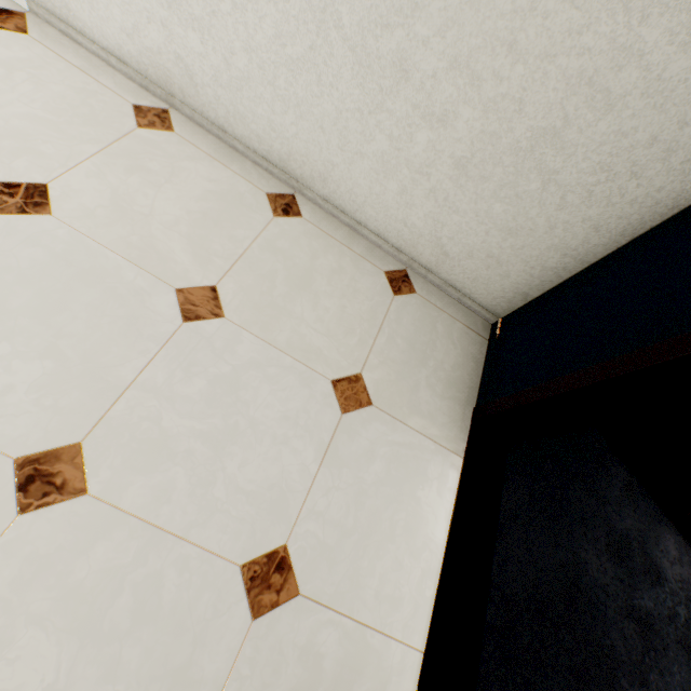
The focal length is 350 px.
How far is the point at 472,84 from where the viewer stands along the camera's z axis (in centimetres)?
127

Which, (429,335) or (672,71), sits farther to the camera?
(429,335)

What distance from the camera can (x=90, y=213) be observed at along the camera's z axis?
141 cm

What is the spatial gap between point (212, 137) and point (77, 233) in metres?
0.88

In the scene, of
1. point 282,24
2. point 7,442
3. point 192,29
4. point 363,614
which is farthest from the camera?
point 192,29

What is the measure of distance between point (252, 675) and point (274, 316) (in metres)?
1.23

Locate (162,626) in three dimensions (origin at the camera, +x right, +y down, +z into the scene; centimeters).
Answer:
(-53, 82, 100)

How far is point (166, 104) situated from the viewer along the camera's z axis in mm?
1793

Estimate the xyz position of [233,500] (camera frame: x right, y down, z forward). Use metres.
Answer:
(-0.39, 0.54, 1.20)

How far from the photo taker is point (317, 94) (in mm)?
1492

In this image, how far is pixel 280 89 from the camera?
153 centimetres

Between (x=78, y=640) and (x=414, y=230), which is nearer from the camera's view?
(x=78, y=640)

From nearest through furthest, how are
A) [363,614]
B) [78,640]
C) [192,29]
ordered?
[78,640] → [363,614] → [192,29]

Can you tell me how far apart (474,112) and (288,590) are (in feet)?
6.10

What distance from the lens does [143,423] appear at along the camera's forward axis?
3.89ft

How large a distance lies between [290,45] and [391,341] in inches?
52.0

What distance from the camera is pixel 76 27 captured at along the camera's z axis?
5.48 feet

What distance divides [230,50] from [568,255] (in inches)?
69.5

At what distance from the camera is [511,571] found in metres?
1.51

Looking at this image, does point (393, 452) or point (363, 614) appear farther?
point (393, 452)

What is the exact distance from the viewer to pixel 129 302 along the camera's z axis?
4.35 ft

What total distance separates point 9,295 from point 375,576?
1629mm

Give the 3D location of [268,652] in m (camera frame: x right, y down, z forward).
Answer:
(-0.24, 0.96, 1.07)
